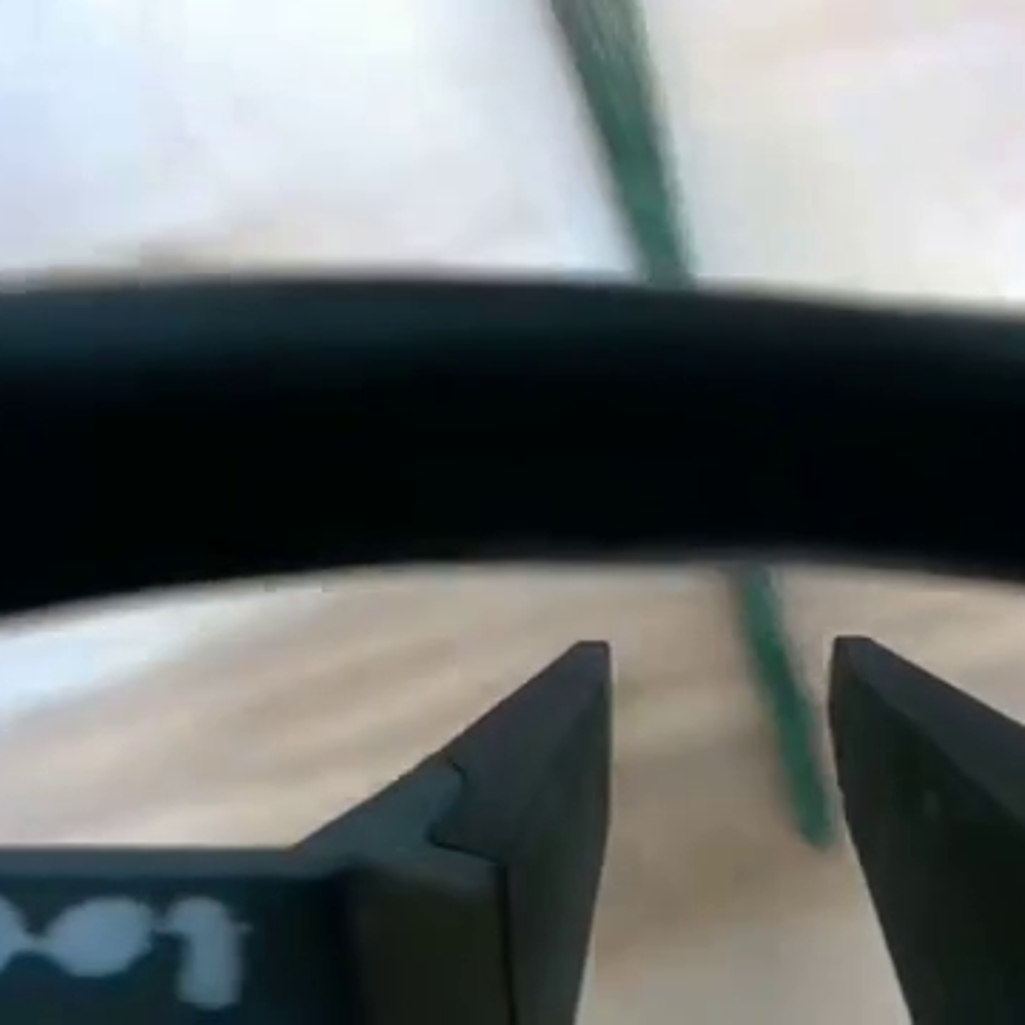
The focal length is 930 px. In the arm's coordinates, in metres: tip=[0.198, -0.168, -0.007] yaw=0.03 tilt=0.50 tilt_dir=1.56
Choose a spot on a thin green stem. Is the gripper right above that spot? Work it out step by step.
Thin green stem: pixel (792, 718)
Where the gripper would land: (722, 679)
Offset right in the picture ≈ 0.009 m
Offset up in the picture ≈ -0.005 m
Picture right, in the arm's axes = (cos(yaw), sin(yaw)) = (cos(0.03), sin(0.03)) = (1.000, 0.030)
Picture up, in the arm's axes = (-sin(yaw), cos(yaw)) = (-0.030, 1.000)
Move = offset right * picture right + offset up * picture up = 0.009 * (1.000, 0.030) + (-0.005) * (-0.030, 1.000) = (0.009, -0.005) m
New position = tip + move = (0.198, -0.168) + (0.009, -0.005) = (0.207, -0.173) m
Length of the move = sqrt(0.009^2 + (-0.005)^2) = 0.010 m
Lined up (within 0.02 m)? 0.010 < 0.02, so yes
